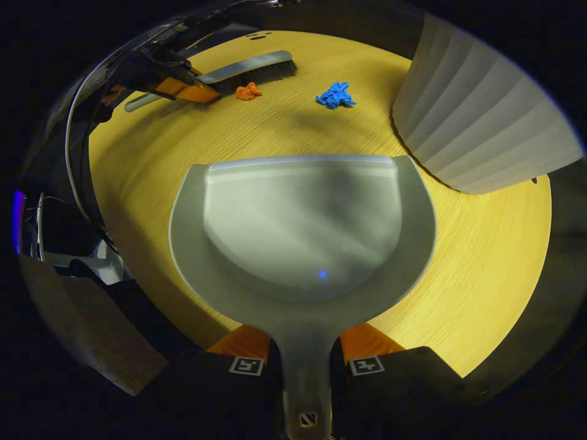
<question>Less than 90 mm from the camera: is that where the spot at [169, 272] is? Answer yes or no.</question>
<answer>No</answer>
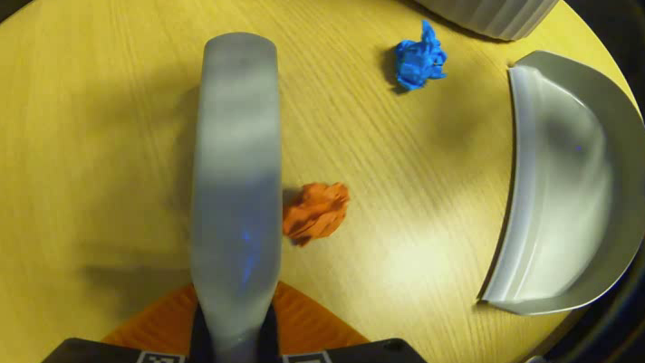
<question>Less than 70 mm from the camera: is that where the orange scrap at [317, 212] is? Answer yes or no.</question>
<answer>No</answer>
